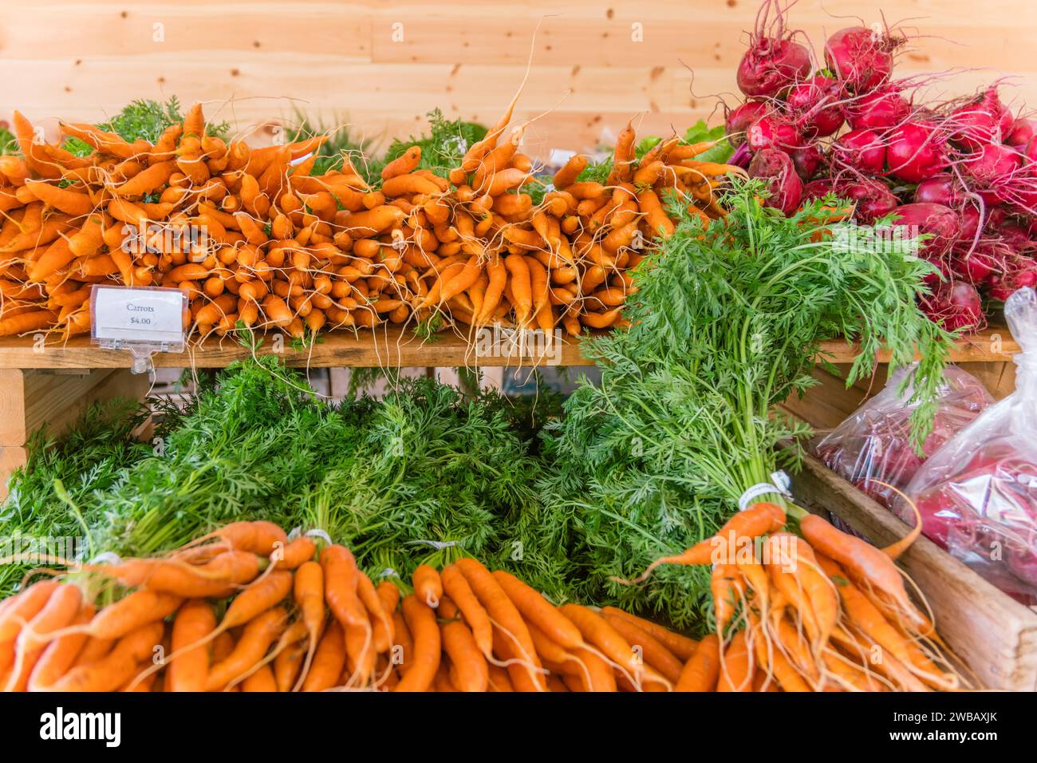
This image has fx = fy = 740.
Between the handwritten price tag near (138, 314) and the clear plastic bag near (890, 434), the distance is 28.2 inches.
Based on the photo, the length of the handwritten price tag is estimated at 3.3 inches.
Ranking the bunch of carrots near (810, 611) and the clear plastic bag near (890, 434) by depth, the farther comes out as the clear plastic bag.
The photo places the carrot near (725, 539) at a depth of 21.9 inches.
